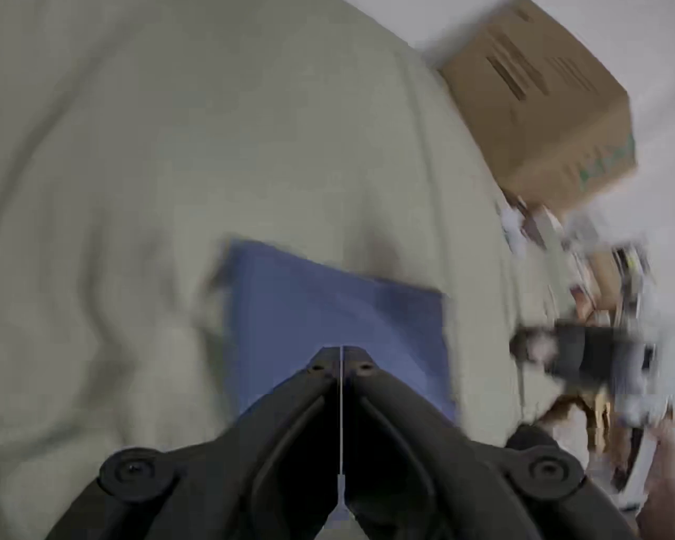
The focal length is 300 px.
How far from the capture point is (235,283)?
0.695 feet

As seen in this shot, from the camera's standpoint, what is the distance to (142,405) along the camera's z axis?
5.75 inches

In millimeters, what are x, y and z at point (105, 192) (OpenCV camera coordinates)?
(-166, -48, 166)

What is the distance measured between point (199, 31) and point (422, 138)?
437 mm

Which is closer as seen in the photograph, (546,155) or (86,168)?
(86,168)

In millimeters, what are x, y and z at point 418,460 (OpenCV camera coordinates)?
(17, 43, 57)

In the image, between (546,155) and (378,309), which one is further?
(546,155)

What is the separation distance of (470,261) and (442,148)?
0.275 metres

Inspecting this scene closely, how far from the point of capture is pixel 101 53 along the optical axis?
17.9cm

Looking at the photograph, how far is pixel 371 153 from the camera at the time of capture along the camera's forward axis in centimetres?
38.9

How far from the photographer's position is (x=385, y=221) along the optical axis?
351mm

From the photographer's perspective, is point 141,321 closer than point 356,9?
Yes

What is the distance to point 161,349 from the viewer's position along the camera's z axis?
0.544ft

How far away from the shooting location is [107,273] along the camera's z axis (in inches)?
6.15

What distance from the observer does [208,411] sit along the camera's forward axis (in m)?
0.169

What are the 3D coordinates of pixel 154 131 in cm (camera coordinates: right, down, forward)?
(-15.7, -11.2, 20.3)

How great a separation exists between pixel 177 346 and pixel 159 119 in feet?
0.625

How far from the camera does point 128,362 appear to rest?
0.490 feet

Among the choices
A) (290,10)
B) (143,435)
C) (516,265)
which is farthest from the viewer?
(516,265)

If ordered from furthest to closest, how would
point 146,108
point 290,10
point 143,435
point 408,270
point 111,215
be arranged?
point 290,10 → point 408,270 → point 146,108 → point 111,215 → point 143,435

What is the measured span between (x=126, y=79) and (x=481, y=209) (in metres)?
0.650

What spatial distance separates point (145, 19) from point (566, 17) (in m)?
1.476

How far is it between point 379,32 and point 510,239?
73.2 cm
